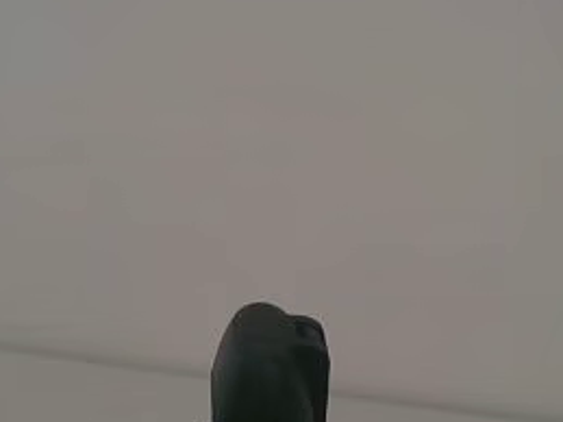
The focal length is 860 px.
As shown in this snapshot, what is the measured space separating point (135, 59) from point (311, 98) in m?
0.10

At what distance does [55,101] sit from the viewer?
0.50 meters

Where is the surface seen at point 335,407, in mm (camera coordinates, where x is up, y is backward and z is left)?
(-114, -485, -31)

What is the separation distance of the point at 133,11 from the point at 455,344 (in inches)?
10.20

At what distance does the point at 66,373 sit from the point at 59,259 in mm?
72

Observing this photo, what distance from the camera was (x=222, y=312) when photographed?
0.52 m

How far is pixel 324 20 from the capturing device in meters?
0.46

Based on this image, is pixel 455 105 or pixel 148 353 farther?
pixel 148 353

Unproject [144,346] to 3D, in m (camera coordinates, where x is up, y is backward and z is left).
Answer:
(-0.087, -0.537, 0.088)

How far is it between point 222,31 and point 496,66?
0.14 metres

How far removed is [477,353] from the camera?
0.50 metres

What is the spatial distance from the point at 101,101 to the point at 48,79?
3.3 centimetres

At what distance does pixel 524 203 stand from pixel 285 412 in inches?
13.60

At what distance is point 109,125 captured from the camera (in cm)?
49.6

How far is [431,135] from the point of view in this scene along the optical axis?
0.47 meters

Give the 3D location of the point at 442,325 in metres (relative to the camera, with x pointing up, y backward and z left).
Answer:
(-0.067, -0.495, -0.092)

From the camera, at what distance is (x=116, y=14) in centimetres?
47.6

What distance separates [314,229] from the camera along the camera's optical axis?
1.613 feet

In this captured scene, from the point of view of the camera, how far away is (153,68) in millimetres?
481

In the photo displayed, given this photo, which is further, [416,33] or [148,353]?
[148,353]

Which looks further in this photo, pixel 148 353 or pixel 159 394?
pixel 148 353
